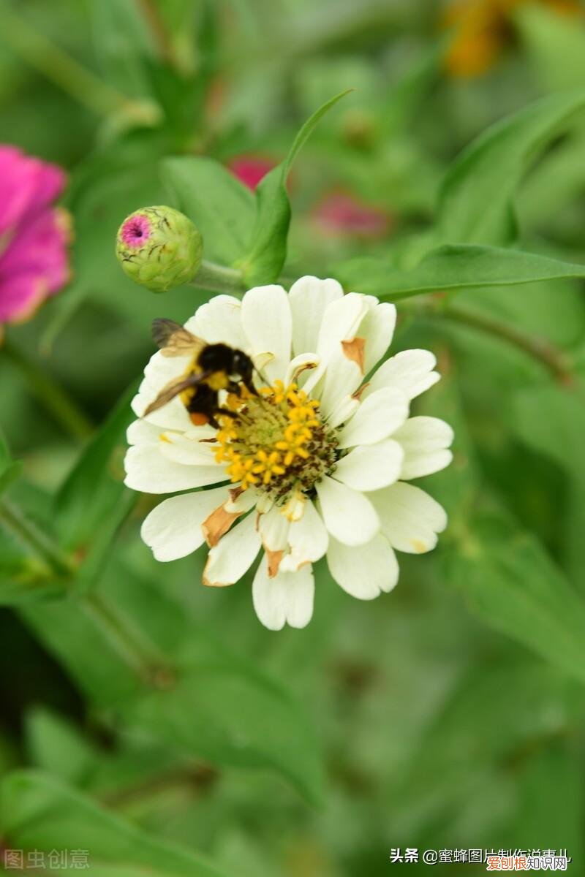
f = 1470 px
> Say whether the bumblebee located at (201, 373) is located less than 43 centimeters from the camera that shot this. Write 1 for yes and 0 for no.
1
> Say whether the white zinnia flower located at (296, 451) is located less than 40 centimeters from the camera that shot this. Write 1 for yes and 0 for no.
1
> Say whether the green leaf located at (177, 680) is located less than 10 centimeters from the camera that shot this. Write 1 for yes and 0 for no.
0
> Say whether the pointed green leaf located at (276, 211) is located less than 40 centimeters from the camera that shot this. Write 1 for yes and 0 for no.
1
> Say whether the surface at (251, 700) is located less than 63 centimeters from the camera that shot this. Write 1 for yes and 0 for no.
1
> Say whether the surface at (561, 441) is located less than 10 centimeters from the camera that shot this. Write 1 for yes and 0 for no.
0
